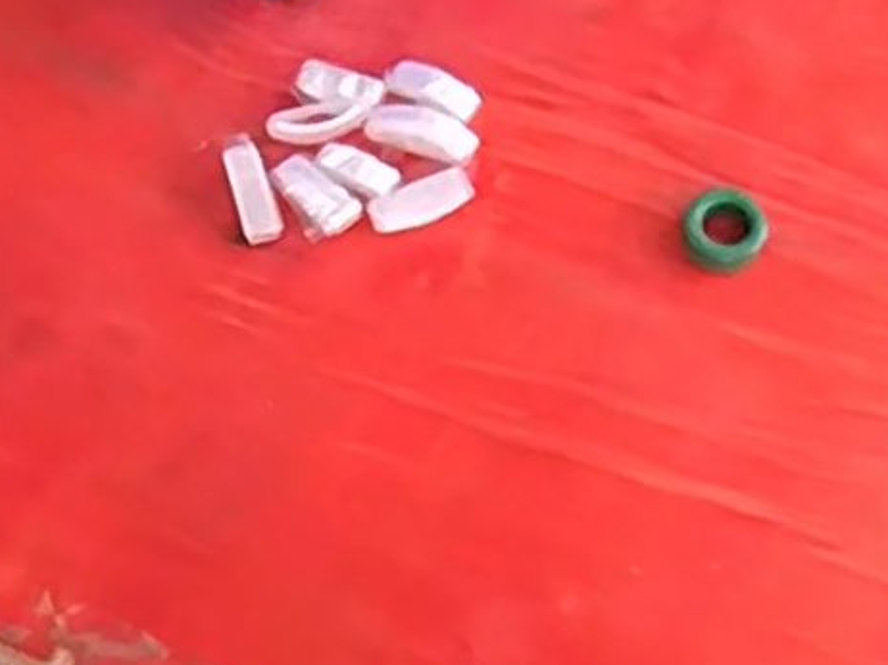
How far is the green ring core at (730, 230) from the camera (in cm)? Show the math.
Edges: (679, 230), (769, 230)
Actual span ≈ 3.4 cm
Apparent span = 769 − 679 = 90 px
Focal length ≈ 1250 px
Distance = focal length × actual span ÷ apparent span = 1250 × 3.4 ÷ 90 = 47.2 cm
